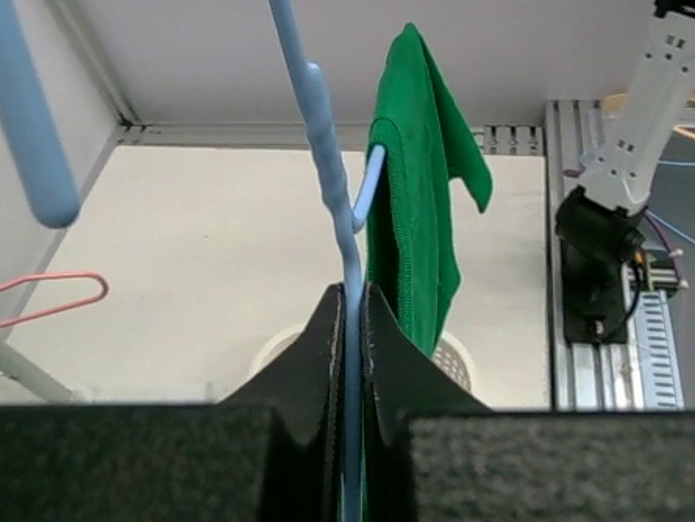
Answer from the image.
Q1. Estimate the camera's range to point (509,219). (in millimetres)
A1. 812mm

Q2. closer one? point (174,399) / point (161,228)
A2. point (174,399)

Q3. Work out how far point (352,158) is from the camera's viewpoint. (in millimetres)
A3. 924mm

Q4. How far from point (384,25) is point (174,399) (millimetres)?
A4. 570mm

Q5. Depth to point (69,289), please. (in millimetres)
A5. 874mm

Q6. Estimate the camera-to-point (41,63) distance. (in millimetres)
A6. 895mm

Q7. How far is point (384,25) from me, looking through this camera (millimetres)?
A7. 846mm

